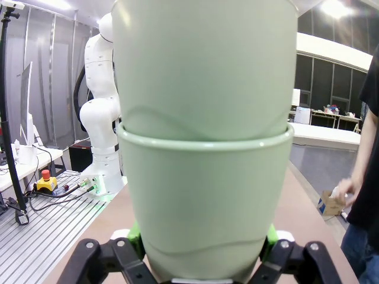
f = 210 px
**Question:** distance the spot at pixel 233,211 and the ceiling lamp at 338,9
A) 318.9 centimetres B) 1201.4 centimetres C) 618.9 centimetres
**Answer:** C

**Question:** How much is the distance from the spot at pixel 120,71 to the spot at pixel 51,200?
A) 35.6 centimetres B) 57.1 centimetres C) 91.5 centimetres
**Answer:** C

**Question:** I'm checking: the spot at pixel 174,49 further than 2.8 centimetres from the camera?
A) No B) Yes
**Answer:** B

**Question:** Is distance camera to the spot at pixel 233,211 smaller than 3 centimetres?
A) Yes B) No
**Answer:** B

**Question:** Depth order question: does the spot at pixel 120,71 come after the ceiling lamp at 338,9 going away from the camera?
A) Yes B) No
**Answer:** B

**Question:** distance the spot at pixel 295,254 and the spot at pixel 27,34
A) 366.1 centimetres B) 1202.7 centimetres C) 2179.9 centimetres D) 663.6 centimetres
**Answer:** A

